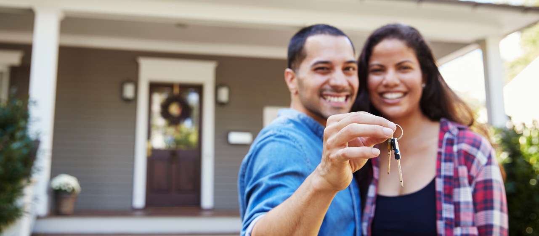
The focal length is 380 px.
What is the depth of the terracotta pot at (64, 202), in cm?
483.6
